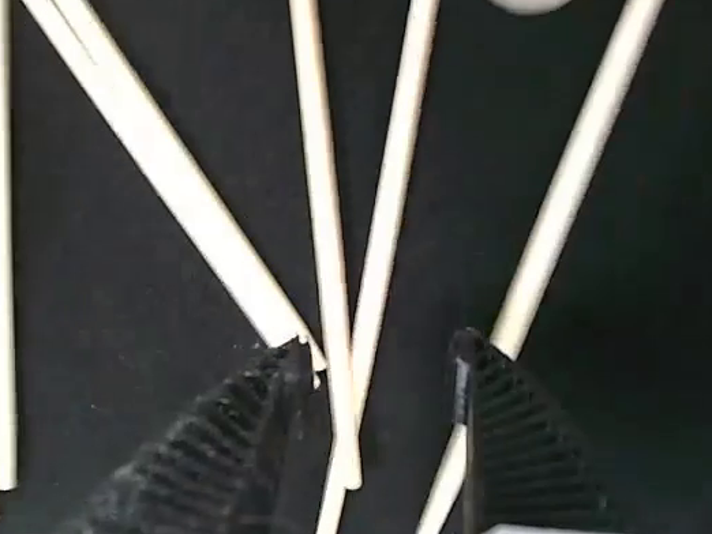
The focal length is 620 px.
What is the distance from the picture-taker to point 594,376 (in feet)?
0.614

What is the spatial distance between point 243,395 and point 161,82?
3.82 inches

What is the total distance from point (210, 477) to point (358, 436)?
9.7cm

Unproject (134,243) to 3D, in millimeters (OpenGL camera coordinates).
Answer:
(-62, 7, -172)

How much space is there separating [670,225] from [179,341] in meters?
0.146

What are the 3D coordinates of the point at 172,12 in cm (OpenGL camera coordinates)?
(-4.9, 6.7, -16.4)

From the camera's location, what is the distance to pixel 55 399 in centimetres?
17.8

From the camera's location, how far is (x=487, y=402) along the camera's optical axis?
112 millimetres

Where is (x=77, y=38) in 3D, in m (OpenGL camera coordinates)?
(-0.074, 0.060, -0.163)

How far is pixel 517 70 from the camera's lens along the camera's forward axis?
0.173 metres

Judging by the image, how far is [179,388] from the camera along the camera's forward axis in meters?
0.180

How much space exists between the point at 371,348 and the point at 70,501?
102mm

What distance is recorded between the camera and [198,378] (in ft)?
0.589

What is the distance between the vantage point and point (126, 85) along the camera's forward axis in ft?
0.543

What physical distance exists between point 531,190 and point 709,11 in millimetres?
69

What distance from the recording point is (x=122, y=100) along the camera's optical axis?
0.166m

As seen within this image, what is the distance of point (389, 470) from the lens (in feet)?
0.615

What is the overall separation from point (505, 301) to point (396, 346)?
3.5cm
